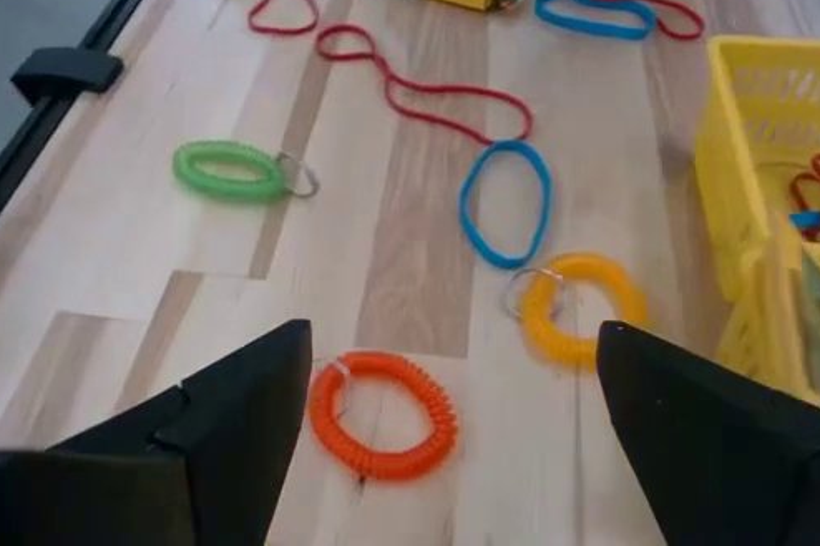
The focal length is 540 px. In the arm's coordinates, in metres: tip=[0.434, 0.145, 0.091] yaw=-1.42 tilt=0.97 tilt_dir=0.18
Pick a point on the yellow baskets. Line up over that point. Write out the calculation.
Yellow baskets: pixel (819, 115)
Spot straight below the gripper: (445, 463)
Error right in the picture ≈ 0.176 m
Error up in the picture ≈ 0.142 m
Picture right, in the arm's axes = (cos(yaw), sin(yaw)) = (cos(-1.42), sin(-1.42)) = (0.150, -0.989)
Picture up, in the arm's axes = (-sin(yaw), cos(yaw)) = (0.989, 0.150)
Move = error right × picture right + error up × picture up = 0.176 × (0.150, -0.989) + 0.142 × (0.989, 0.150) = (0.167, -0.153) m
Target = tip + move = (0.434, 0.145) + (0.167, -0.153) = (0.601, -0.008) m
Distance to move = √(0.167² + (-0.153)²) = 0.226 m
Lined up to begin with (within 0.02 m)? 0.226 ≥ 0.02, so no
